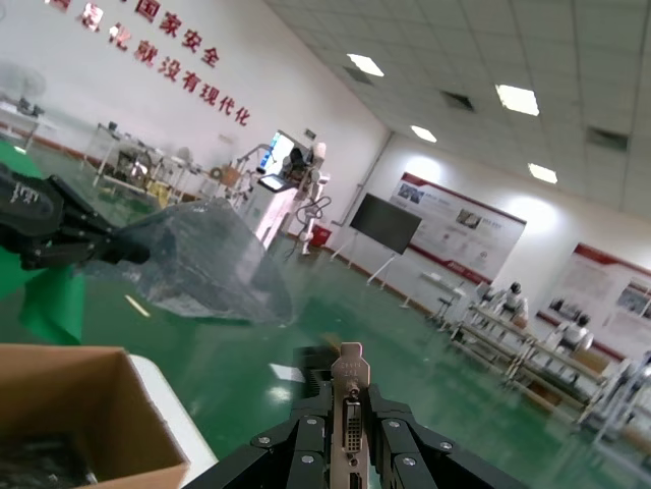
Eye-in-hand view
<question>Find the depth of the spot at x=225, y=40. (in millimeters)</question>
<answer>6510 millimeters</answer>
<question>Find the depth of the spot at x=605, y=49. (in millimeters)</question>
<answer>3770 millimeters</answer>
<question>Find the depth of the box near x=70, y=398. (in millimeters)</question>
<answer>583 millimeters</answer>
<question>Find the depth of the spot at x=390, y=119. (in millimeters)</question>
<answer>9153 millimeters</answer>
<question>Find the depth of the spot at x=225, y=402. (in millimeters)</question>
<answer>2208 millimeters</answer>
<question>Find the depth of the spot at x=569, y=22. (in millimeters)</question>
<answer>3697 millimeters</answer>
